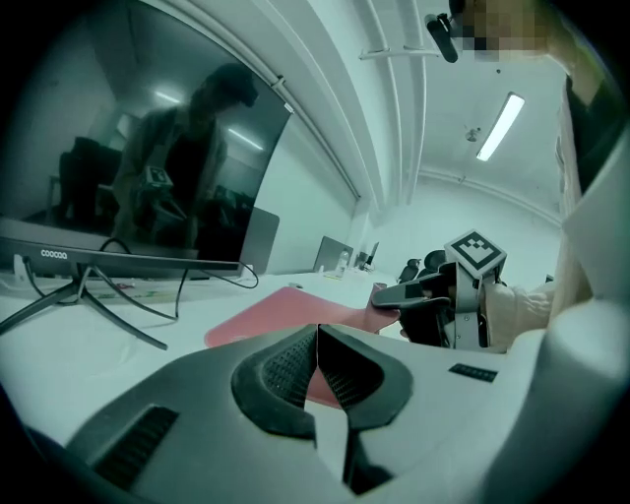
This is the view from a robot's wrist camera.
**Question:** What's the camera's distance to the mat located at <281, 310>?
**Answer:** I'd say 37.1 centimeters.

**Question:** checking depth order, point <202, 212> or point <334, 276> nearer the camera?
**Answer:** Going with point <202, 212>.

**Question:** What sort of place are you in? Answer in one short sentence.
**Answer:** You could say I'm in a bright indoor workspace with white walls.

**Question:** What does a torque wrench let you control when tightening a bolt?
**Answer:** How much torque is applied

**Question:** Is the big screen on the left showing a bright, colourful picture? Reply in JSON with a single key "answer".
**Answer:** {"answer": "no"}

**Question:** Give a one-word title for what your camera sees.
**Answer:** Workspace

